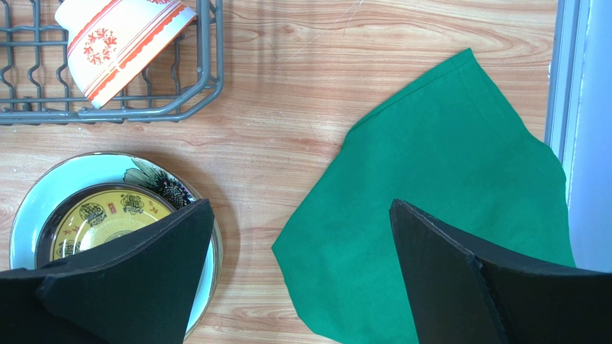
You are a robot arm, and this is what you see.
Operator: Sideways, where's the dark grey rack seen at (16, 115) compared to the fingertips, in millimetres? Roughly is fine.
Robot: Measured left/right from the fingertips, the dark grey rack seen at (16, 115) sits 211 millimetres left.
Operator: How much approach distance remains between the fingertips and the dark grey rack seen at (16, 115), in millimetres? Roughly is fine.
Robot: Depth-wise, along the approach, the dark grey rack seen at (16, 115) lies in front of the fingers by 92 millimetres.
